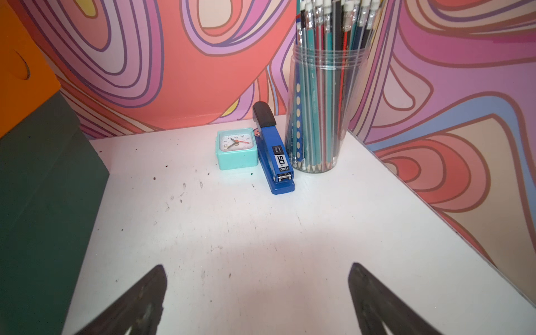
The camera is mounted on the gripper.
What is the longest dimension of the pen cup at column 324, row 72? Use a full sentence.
The true length of the pen cup at column 324, row 72, not its pixel size, is 15.1 centimeters.

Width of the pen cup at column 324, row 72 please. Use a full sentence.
The span of the pen cup at column 324, row 72 from edge to edge is 8.4 centimeters.

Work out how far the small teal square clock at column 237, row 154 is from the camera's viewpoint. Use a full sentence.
Looking through the camera, the small teal square clock at column 237, row 154 is about 28.3 centimeters away.

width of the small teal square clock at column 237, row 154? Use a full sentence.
A grasp on the small teal square clock at column 237, row 154 requires a jaw opening of about 6.2 centimeters.

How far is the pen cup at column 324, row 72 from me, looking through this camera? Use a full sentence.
From the lens, the pen cup at column 324, row 72 is about 20.4 centimeters away.

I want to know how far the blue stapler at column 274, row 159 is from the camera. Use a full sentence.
The blue stapler at column 274, row 159 appears at a camera distance of 25.5 centimeters.

